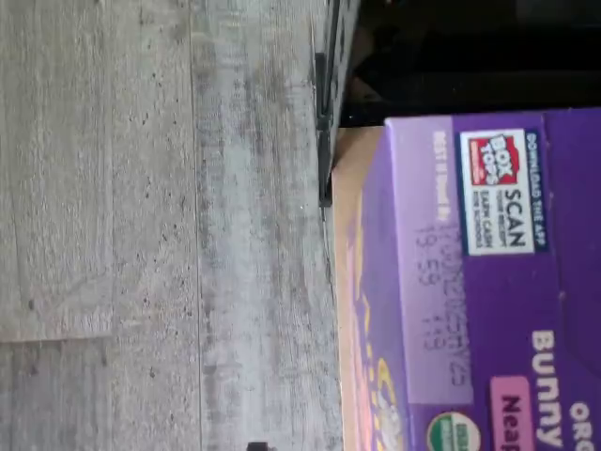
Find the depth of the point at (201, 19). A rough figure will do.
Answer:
About 41 cm.
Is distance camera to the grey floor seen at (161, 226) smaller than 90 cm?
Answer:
Yes.
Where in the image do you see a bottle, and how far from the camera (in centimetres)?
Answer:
Bottle not found.
